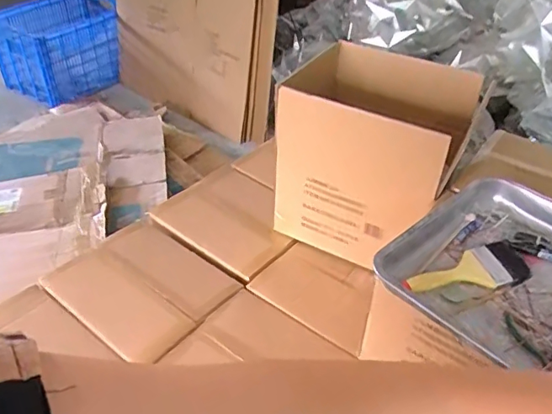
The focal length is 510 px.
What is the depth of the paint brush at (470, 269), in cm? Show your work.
Opposite edges: (404, 285), (524, 260)
Physical size across the line of sight ≈ 17.4 cm
Size in the image = √((524 - 404)² + (285 - 260)²) = 123 px
Depth = focal length × physical size / size in the image = 510 × 17.4 / 123 = 72.1 cm
